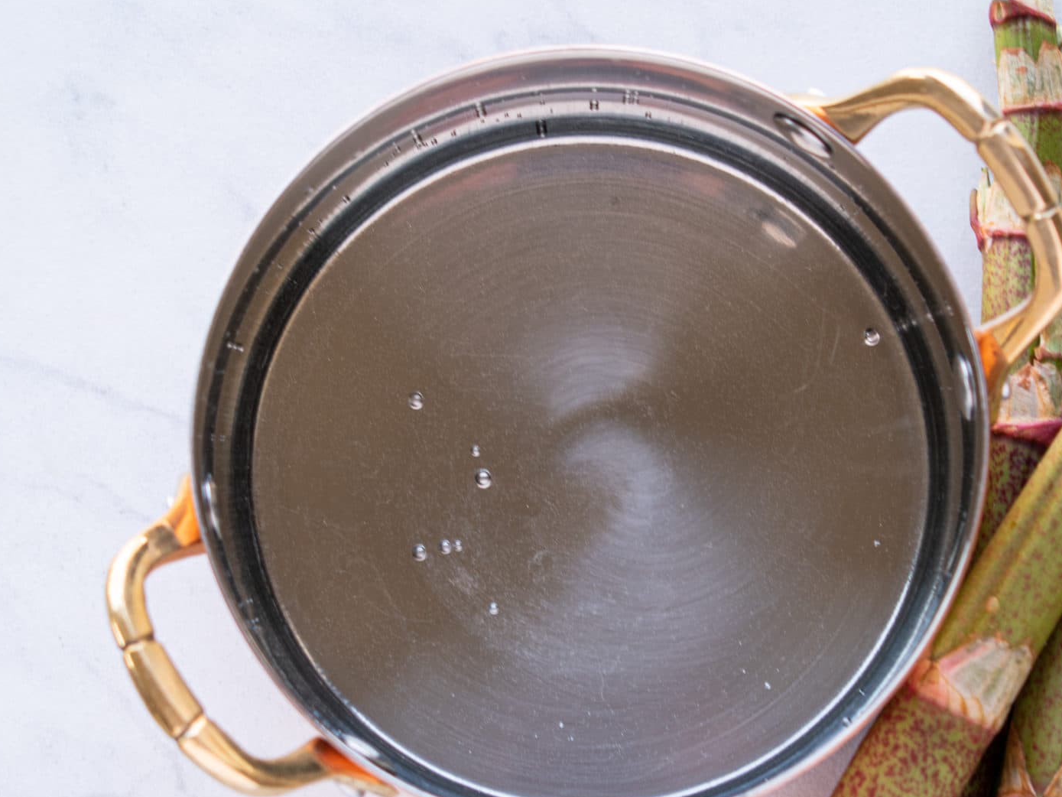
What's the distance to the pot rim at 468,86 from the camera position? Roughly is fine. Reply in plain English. Somewhere near 360 mm.
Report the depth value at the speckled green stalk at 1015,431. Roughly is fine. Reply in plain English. 376 mm, roughly.
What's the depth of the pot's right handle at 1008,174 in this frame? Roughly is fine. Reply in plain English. Around 326 mm.
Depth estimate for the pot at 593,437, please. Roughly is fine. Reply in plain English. Estimated at 375 mm.
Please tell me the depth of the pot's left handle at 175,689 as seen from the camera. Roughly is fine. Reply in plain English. Its depth is about 340 mm.
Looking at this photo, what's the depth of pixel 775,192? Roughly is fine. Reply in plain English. I'd estimate 373 mm.
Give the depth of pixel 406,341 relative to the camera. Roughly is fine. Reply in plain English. Depth: 371 mm.
